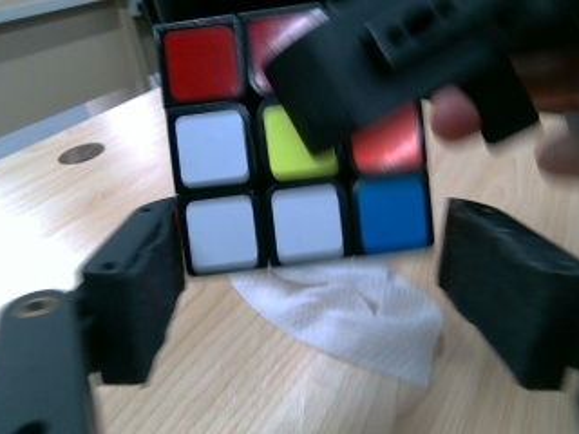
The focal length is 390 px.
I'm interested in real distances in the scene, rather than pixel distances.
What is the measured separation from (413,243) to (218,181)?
53 millimetres

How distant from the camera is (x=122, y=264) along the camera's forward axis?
0.228ft

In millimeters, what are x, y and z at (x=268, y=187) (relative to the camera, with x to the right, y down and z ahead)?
(-6, -8, 104)

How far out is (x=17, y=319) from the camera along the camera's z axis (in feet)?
0.20

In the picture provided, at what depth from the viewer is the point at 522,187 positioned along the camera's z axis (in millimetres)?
299

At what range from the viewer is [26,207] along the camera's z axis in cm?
33.6

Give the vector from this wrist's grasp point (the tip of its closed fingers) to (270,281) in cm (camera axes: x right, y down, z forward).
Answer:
(-1.7, 3.7, 12.8)

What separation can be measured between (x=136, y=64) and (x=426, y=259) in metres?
1.90

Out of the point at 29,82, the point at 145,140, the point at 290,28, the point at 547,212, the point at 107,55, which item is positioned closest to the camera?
the point at 290,28

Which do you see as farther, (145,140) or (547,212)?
(145,140)

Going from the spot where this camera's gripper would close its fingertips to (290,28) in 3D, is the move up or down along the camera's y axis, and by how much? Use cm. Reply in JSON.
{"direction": "up", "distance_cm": 5.0}

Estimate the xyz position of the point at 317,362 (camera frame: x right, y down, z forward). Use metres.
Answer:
(0.014, 0.071, 0.193)

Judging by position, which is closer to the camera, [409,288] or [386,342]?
[386,342]

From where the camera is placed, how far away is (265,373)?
0.19 meters

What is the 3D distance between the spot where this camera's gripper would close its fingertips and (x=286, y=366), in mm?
108

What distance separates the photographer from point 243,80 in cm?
10.2

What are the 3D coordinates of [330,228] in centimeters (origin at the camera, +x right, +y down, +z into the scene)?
(1.0, 0.3, 10.1)

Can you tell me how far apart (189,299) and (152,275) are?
16.5 centimetres

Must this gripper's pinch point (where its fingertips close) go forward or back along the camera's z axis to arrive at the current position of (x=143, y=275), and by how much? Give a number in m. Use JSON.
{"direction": "back", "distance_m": 0.040}

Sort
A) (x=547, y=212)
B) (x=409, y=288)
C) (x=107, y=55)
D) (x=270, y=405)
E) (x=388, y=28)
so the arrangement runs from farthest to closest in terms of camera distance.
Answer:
(x=107, y=55), (x=547, y=212), (x=409, y=288), (x=270, y=405), (x=388, y=28)

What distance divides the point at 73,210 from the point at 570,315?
0.34m

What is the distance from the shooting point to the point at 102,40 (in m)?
1.62

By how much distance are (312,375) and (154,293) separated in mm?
131

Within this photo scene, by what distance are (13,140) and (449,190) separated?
1622mm

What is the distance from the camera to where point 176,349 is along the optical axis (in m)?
0.20

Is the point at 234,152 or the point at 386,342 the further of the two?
the point at 386,342

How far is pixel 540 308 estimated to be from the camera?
0.07 metres
